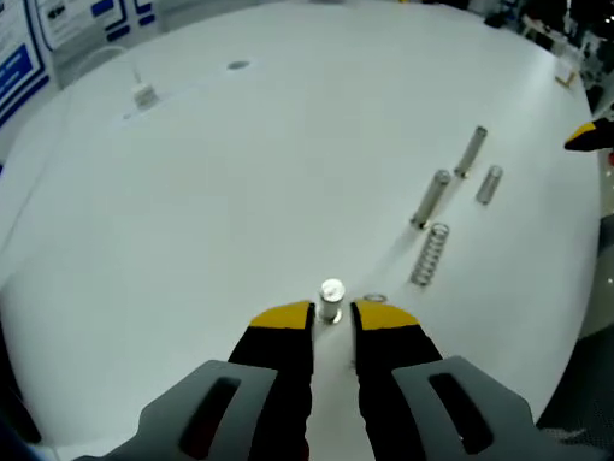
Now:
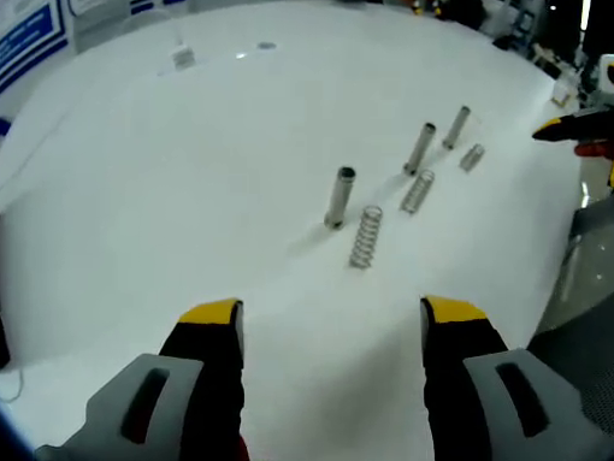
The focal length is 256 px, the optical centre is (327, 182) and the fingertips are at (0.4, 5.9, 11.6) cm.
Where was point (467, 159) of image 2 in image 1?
[486, 186]
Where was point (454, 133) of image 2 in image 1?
[469, 159]
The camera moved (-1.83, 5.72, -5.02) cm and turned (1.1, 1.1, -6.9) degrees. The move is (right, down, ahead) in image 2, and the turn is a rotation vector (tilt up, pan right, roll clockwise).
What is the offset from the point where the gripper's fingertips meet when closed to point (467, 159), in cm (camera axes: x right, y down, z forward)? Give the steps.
Same point in image 1: (486, 186)
Lens distortion: too large to triangulate
Estimated depth ≈ 27.4 cm
Right of the camera ≈ 16.8 cm
Down from the camera ≈ -2.8 cm
From the fingertips = (right, down, depth) - fingertips = (16.8, -2.8, 27.4) - (0.4, 5.9, 11.6) = (16.4, -8.7, 15.8) cm
Would closing now pinch that exact spot? no
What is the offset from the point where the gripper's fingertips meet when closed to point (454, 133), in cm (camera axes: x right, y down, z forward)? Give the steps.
Same point in image 1: (469, 159)
Lens distortion: too large to triangulate
Estimated depth ≈ 27.7 cm
Right of the camera ≈ 15.3 cm
Down from the camera ≈ -6.0 cm
From the fingertips = (right, down, depth) - fingertips = (15.3, -6.0, 27.7) - (0.4, 5.9, 11.6) = (14.9, -11.9, 16.1) cm
Would closing now pinch that exact spot? no
